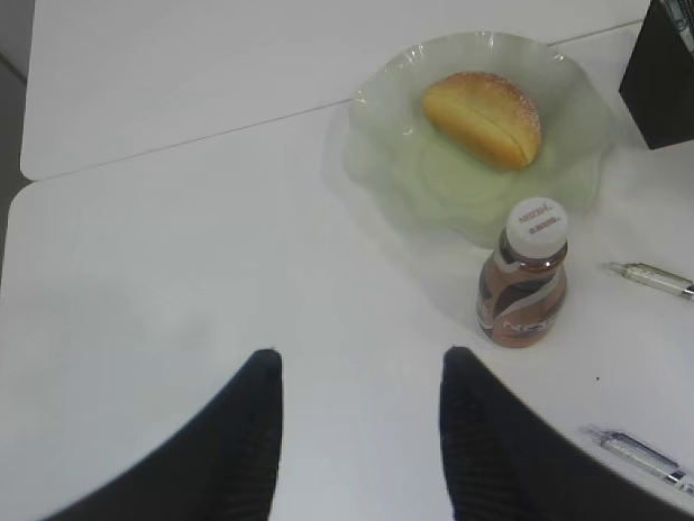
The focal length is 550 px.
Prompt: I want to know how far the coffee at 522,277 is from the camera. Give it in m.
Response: 0.327m

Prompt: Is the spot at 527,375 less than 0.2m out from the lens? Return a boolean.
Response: false

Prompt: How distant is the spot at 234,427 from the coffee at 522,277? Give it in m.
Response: 0.270m

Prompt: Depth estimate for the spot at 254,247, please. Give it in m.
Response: 0.513m

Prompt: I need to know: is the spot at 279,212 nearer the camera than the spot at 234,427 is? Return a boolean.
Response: false

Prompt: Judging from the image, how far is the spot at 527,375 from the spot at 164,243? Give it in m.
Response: 0.346m

